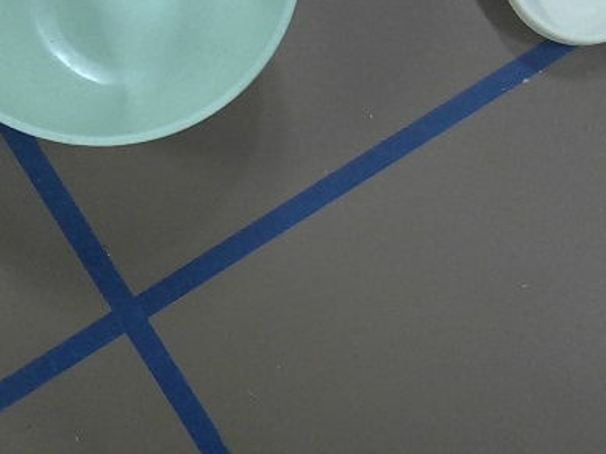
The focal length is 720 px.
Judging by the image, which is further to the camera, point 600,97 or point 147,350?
point 600,97

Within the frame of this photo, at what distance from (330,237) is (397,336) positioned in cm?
4.9

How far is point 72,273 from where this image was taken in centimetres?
28.5

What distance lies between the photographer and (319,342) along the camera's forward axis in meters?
0.294

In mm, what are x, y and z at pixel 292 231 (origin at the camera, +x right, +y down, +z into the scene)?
(-4, 2, 295)

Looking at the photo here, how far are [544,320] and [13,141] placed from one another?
0.228 meters

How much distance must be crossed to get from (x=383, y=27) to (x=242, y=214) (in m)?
0.097

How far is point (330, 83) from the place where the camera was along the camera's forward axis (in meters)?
0.298

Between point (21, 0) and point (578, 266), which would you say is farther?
point (578, 266)

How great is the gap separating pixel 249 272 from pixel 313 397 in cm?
5.6

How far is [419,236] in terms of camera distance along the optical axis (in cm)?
30.0

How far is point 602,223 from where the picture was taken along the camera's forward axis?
1.013 feet

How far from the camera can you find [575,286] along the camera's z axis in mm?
306

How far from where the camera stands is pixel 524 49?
0.308 meters

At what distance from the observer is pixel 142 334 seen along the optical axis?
28.7 cm

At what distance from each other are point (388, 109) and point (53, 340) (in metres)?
0.163

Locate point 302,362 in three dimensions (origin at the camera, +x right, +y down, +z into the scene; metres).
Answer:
(0.000, 0.055, 0.293)

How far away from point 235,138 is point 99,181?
0.057 m

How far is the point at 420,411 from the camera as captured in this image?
297 mm

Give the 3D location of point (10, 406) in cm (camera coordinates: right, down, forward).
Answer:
(-11.4, 7.0, 28.0)
